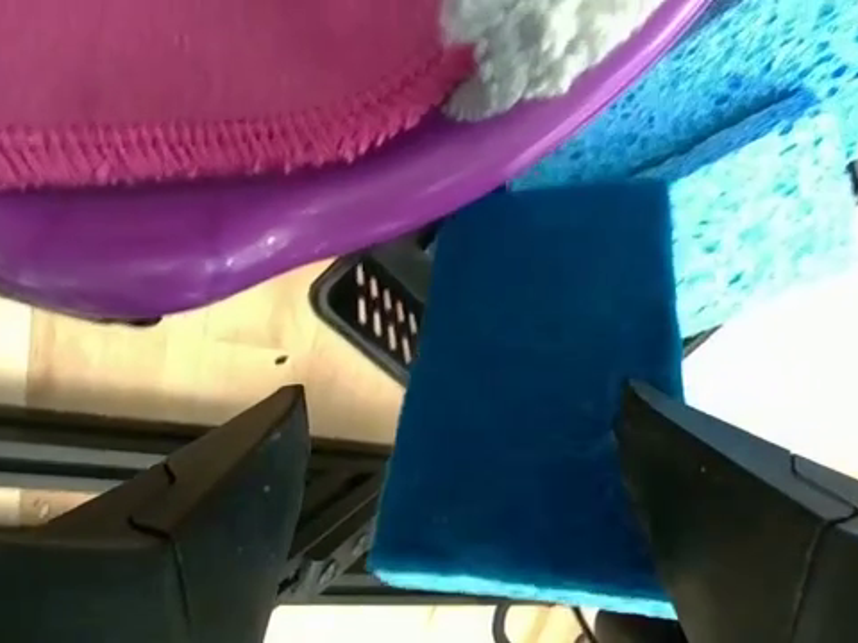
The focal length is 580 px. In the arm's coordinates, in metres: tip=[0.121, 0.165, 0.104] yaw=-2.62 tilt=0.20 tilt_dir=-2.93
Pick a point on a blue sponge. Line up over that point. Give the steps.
Blue sponge: pixel (504, 520)
Spot straight below the gripper: (446, 364)
Error right in the image: about 0.004 m
Error up in the image: about -0.014 m
Image right, in the arm's axes = (cos(yaw), sin(yaw)) = (cos(-2.62), sin(-2.62)) = (-0.867, -0.498)
Image up, in the arm's axes = (-sin(yaw), cos(yaw)) = (0.498, -0.867)
Move = error right * image right + error up * image up = 0.004 * (-0.867, -0.498) + (-0.014) * (0.498, -0.867) = (-0.010, 0.010) m
Target = tip + move = (0.121, 0.165) + (-0.010, 0.010) = (0.111, 0.175) m
Length of the move = sqrt((-0.010)^2 + 0.010^2) = 0.014 m
Lined up already (within 0.02 m)? 0.014 < 0.02, so yes
